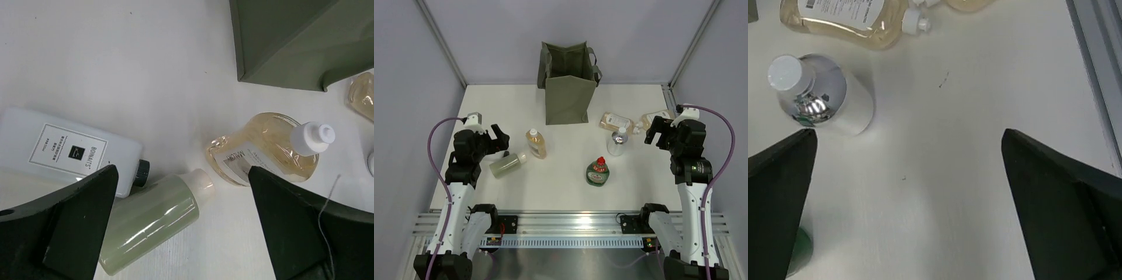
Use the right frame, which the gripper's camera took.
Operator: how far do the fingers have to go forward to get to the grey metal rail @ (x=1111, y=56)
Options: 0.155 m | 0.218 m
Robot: 0.218 m
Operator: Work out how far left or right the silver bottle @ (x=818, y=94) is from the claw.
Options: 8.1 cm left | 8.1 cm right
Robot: 8.1 cm left
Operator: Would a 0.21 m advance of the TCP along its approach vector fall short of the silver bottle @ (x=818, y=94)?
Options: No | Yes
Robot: No
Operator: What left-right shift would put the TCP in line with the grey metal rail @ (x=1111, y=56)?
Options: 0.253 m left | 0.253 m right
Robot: 0.253 m right
